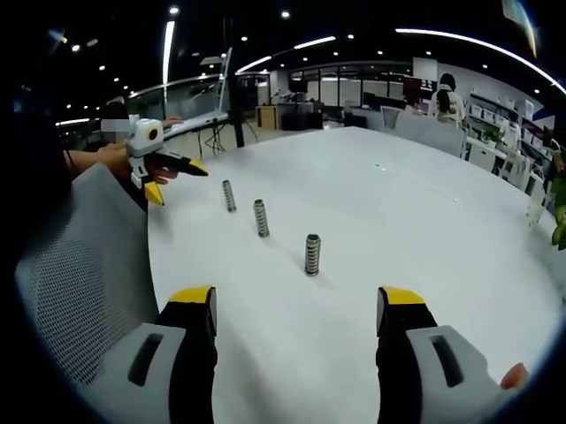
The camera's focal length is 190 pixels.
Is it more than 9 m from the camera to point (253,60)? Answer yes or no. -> No
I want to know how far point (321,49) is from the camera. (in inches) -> About 159.1 in
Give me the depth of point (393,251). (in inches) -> About 9.0 in
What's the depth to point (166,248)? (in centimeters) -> About 25.4 cm
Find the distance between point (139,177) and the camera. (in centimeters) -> About 23.9 cm
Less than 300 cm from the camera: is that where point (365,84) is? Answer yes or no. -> No
